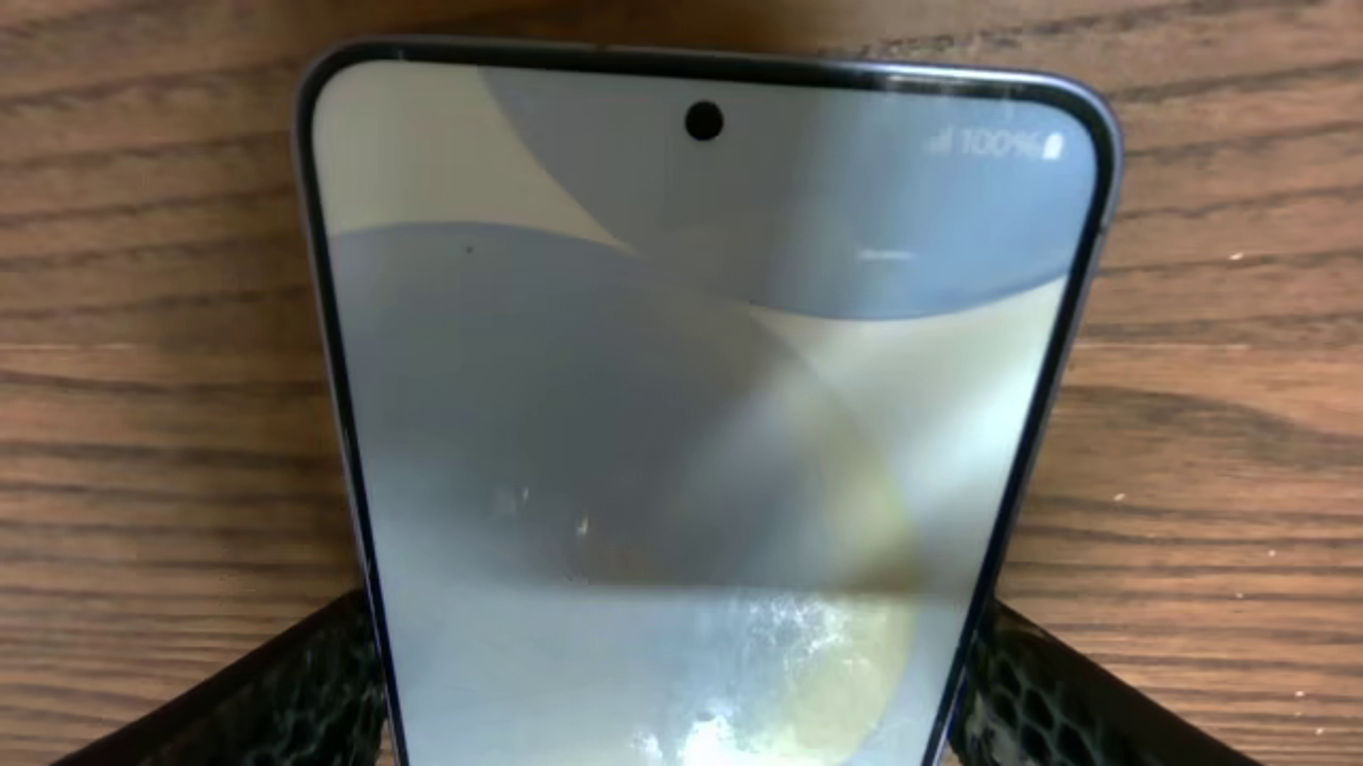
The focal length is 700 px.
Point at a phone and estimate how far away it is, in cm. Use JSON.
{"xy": [703, 269], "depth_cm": 6.4}
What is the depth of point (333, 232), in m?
0.063
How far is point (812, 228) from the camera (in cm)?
6.2
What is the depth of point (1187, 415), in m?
0.081
